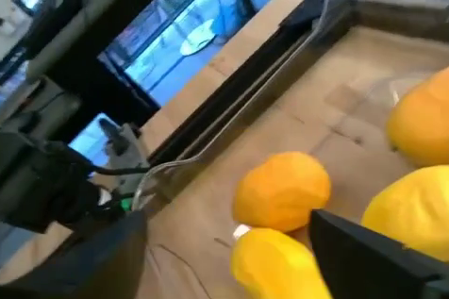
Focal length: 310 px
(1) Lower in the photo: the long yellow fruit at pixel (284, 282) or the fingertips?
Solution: The long yellow fruit at pixel (284, 282)
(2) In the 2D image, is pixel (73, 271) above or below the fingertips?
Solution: Below
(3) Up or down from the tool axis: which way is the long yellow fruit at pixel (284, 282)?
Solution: Down
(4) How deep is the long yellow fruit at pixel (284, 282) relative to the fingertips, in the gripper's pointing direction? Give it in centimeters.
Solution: Around 4.8 cm
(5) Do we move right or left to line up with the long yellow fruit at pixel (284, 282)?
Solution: Right
